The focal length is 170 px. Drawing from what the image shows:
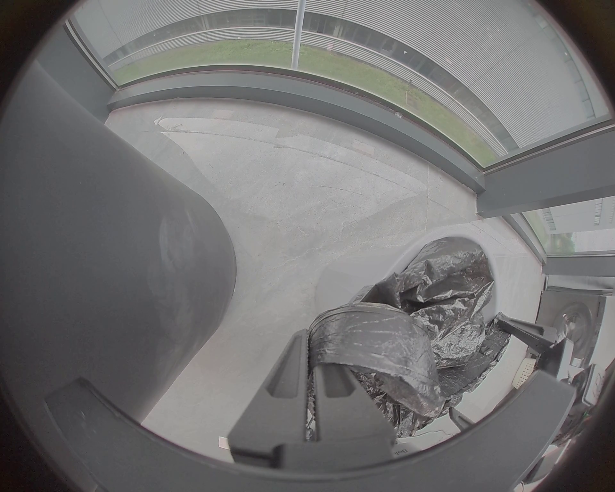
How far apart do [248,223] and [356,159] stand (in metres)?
0.281

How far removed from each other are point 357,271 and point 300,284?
0.124 m

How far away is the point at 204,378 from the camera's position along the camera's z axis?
11.85 inches

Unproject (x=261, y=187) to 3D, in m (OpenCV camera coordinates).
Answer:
(-0.094, -0.123, 0.321)

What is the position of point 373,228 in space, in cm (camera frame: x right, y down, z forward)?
(14.8, -4.1, 35.4)

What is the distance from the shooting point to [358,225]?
34.9cm

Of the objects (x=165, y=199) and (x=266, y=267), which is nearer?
(x=165, y=199)

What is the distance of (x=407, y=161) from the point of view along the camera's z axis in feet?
1.215

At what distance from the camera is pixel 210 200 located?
0.306m

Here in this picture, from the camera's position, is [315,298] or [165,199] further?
[315,298]

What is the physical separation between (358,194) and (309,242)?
0.156 metres

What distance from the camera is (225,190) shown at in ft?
1.019

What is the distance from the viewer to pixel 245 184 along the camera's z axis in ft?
1.039

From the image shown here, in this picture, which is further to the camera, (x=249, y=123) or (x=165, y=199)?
(x=249, y=123)

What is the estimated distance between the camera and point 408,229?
367 mm

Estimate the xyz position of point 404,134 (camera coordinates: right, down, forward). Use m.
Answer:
(0.240, -0.279, 0.324)

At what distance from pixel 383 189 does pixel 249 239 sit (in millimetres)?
322

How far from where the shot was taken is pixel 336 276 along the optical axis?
0.337m

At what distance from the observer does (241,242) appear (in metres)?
0.316

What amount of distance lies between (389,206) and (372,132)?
0.652ft

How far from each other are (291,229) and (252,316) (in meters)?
0.198
